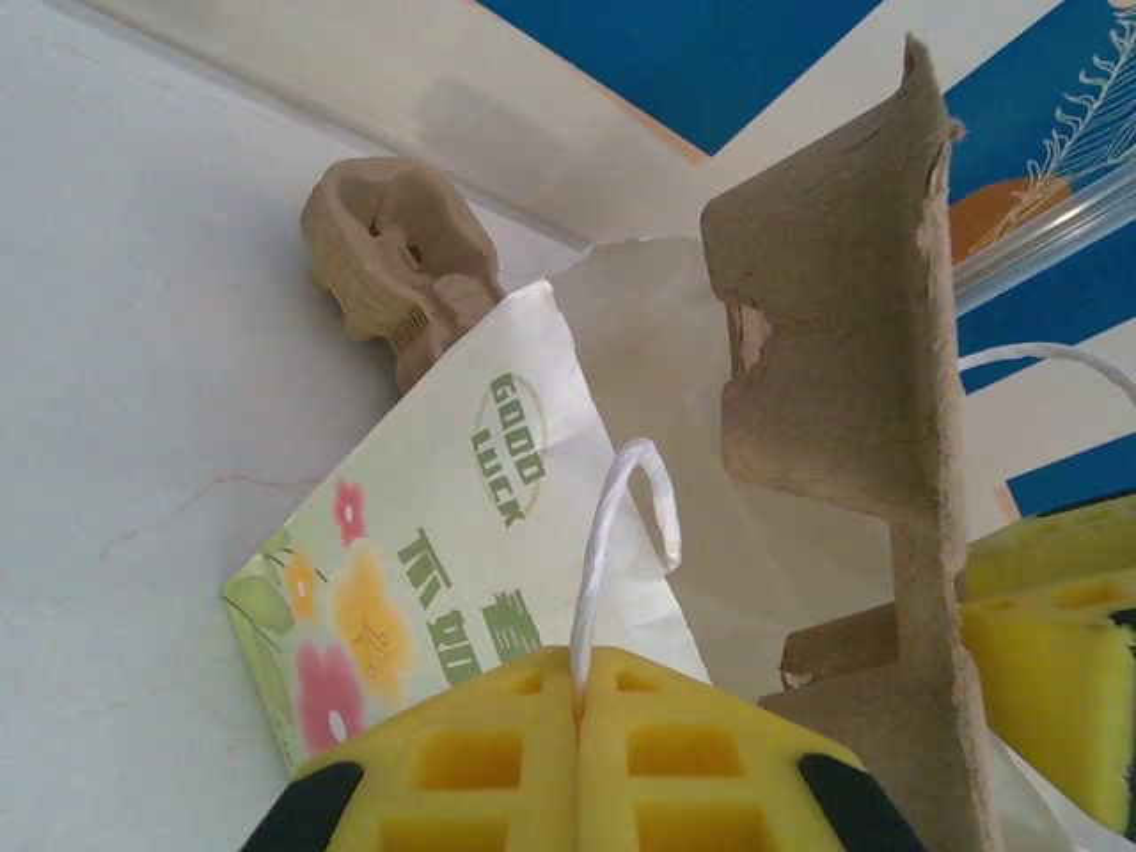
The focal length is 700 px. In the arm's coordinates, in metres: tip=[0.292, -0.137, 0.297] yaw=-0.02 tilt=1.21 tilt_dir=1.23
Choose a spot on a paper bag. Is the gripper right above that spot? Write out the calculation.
Paper bag: at (435, 613)
Going straight down, the gripper lands: below the picture
Offset right in the picture ≈ 0.034 m
Offset up in the picture ≈ 0.052 m
Picture right, in the arm's axes = (cos(yaw), sin(yaw)) = (cos(-0.02), sin(-0.02)) = (1.000, -0.020)
Picture up, in the arm's axes = (-sin(yaw), cos(yaw)) = (0.020, 1.000)
Move = offset right * picture right + offset up * picture up = 0.034 * (1.000, -0.020) + 0.052 * (0.020, 1.000) = (0.035, 0.051) m
Goal = tip + move = (0.292, -0.137) + (0.035, 0.051) = (0.327, -0.086) m
Length of the move = sqrt(0.035^2 + 0.051^2) = 0.062 m
Lined up (within 0.02 m)? 0.062 >= 0.02, so no
